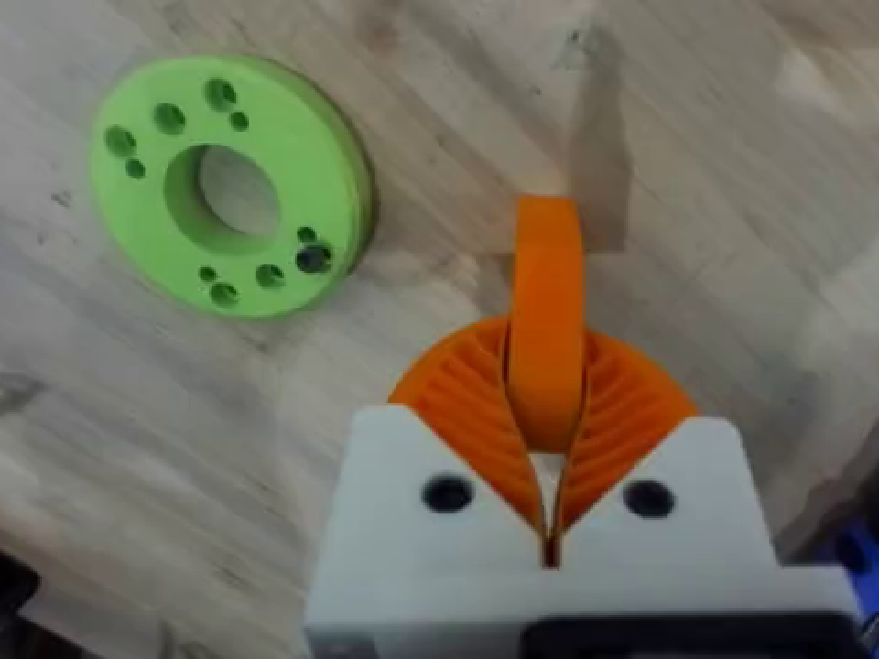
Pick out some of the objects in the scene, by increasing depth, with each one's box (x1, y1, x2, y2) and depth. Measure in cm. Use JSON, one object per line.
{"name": "green plastic ring", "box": [90, 57, 372, 317], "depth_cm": 20.9}
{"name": "black plastic part", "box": [835, 533, 872, 575], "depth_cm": 26.8}

